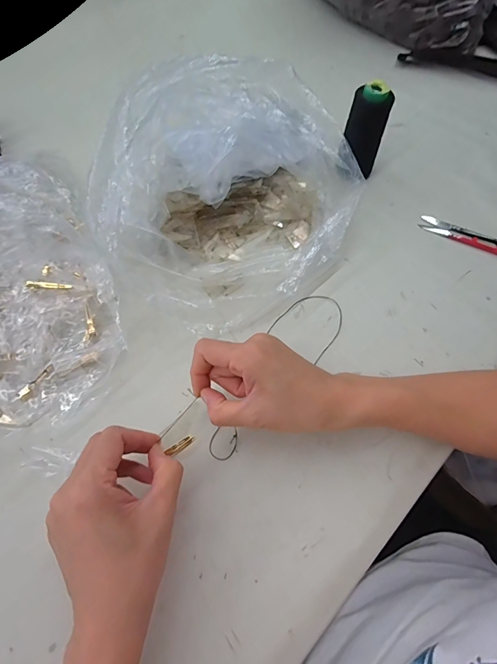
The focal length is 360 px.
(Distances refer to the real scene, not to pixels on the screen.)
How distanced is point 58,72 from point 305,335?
0.75m

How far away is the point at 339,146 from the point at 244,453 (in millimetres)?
351

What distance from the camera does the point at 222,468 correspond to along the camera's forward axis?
1.071 ft

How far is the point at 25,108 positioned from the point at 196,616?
850 millimetres

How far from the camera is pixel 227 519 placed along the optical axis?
30.6 cm

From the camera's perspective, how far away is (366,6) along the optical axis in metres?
0.67

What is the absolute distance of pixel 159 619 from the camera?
27.2 centimetres

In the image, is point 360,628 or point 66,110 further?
point 66,110

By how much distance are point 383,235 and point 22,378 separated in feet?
1.45

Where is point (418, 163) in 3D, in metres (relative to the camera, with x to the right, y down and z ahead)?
(0.255, -0.252, 0.542)

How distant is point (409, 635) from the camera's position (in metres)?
0.30

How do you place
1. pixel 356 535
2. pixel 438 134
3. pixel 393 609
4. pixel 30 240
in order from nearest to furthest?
1. pixel 356 535
2. pixel 393 609
3. pixel 30 240
4. pixel 438 134

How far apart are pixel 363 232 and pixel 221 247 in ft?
0.60

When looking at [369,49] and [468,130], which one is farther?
[369,49]

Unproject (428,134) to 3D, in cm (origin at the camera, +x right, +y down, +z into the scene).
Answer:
(28.3, -31.0, 57.0)

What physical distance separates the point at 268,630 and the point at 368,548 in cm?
9.8

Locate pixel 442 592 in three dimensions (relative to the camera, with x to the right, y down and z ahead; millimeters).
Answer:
(179, 240, 334)

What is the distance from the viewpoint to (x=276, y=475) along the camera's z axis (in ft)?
1.06

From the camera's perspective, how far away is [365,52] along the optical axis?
0.67m

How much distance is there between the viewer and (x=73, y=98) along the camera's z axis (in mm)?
743

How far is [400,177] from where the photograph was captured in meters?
0.53

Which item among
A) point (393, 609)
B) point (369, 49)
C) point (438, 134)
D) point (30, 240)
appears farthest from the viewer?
point (369, 49)

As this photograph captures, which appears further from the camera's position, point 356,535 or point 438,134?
point 438,134
